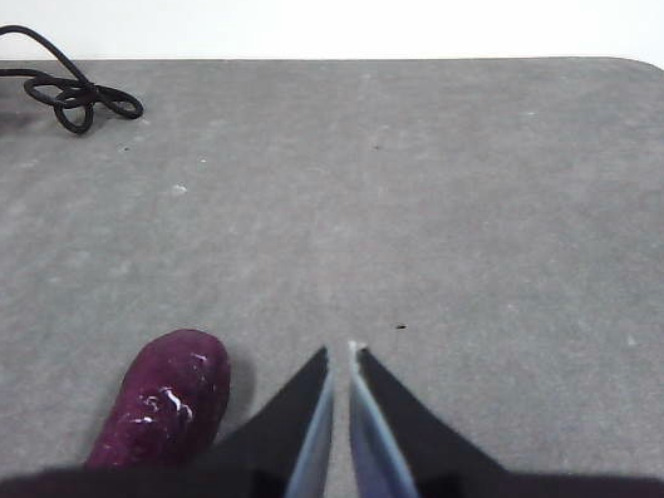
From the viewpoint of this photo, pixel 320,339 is 311 mm away.
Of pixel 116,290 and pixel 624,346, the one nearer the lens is pixel 624,346.
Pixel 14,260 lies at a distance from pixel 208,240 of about 123 mm.
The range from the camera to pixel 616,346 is 301 mm.
